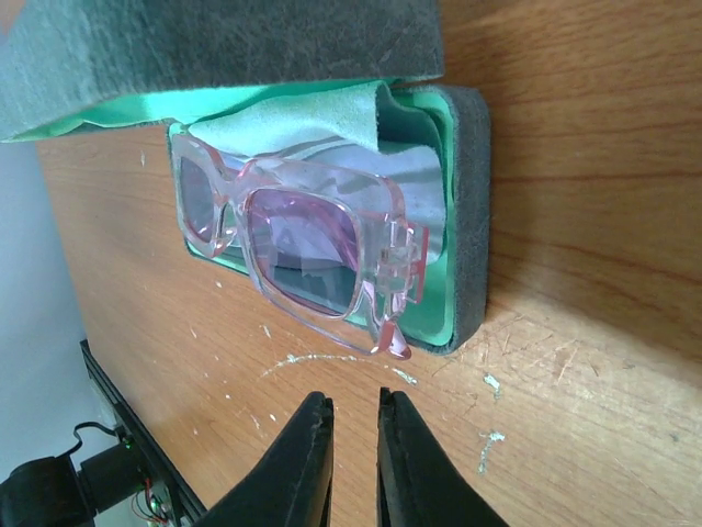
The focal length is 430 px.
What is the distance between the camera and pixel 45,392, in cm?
about 70.9 centimetres
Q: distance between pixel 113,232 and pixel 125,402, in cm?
about 29.8 centimetres
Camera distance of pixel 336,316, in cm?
about 11.2 centimetres
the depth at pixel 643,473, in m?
about 0.097 metres
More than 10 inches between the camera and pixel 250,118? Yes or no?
no
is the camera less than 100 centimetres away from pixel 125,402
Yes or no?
yes
